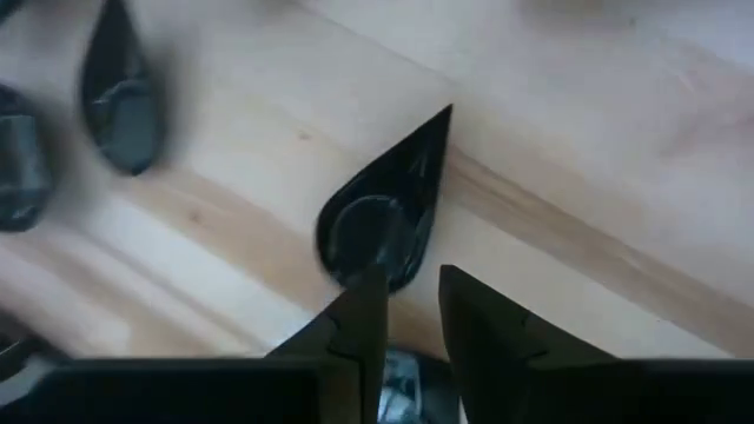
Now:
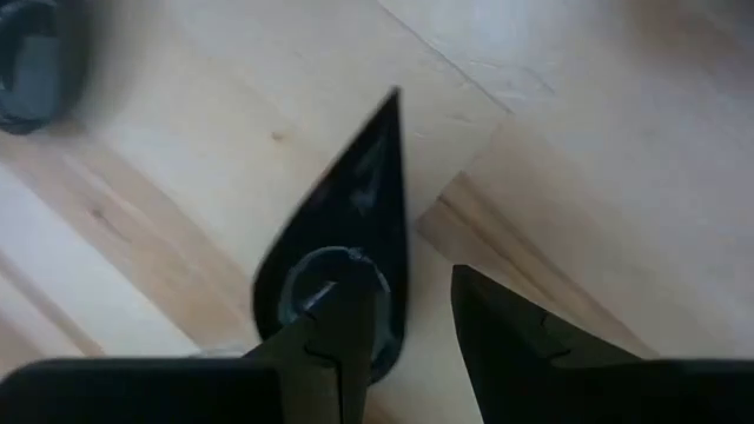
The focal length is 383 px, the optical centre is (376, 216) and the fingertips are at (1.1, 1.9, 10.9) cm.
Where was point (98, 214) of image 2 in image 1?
[195, 219]
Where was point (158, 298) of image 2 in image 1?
[250, 269]
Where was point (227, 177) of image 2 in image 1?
[277, 172]
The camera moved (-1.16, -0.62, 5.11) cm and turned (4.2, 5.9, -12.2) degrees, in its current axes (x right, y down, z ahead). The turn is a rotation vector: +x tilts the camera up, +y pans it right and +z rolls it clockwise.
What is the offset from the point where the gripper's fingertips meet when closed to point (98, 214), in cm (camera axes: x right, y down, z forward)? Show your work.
Match in image 1: (195, 219)
Lens distortion: small
With the camera's turn undone = (195, 219) rotated by (-4.2, -5.9, 12.2) degrees = (145, 203)
Shift in x = 145 - 98 = 47 px
Pixels from centre = 145 - 376 = -231 px
Depth = (focal length * move right - pixels from centre * move ahead) / shift = (383 * (-1.16) - (-231) * 5.11) / 47 = (-444.28 - (-1180.41)) / 47 = 736.13 / 47 = 15.7 cm
Right of the camera ~ -11.6 cm
Down from the camera ~ -0.1 cm
From the fingertips = (right, down, depth) - fingertips = (-11.6, -0.1, 15.7) - (1.1, 1.9, 10.9) = (-12.7, -2.0, 4.8) cm
Is that point where the fingertips would close? no
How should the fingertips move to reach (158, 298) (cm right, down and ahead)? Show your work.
Match in image 1: (250, 269)
Lens distortion: small
With the camera's turn undone = (250, 269) rotated by (-4.2, -5.9, 12.2) degrees = (191, 267)
Shift in x = 191 - 158 = 33 px
Pixels from centre = 191 - 376 = -185 px
Depth = (focal length * move right - pixels from centre * move ahead) / shift = (383 * (-1.16) - (-185) * 5.11) / 33 = (-444.28 - (-945.35)) / 33 = 501.07 / 33 = 15.2 cm
Right of the camera ~ -8.8 cm
Down from the camera ~ 3.3 cm
From the fingertips = (right, down, depth) - fingertips = (-8.8, 3.3, 15.2) - (1.1, 1.9, 10.9) = (-9.9, 1.4, 4.3) cm
Is that point where the fingertips would close? no
